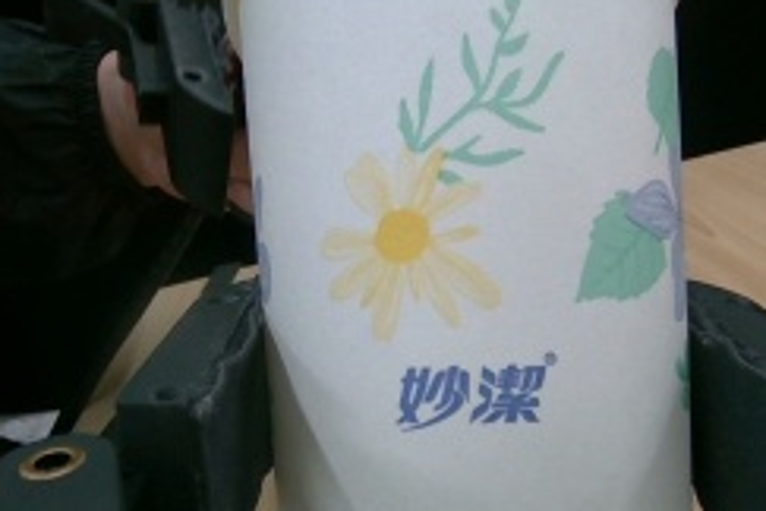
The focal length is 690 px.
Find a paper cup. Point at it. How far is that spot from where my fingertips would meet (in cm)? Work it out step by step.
Where the fingertips would meet: pixel (465, 345), depth ≈ 11.2 cm
Paper cup: pixel (452, 39), depth ≈ 7.0 cm
Forward = object depth - fingertip depth = 7.0 - 11.2 = -4.2 cm
Right of the fingertips ≈ -0.5 cm
Down from the fingertips ≈ -3.4 cm
Total distance = √(forward² + right² + down²) = √((-4.2)² + (-0.5)² + (-3.4)²) = 5.4 cm
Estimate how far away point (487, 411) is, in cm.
7.3
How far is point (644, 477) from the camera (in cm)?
7.6
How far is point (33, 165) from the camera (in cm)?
26.4
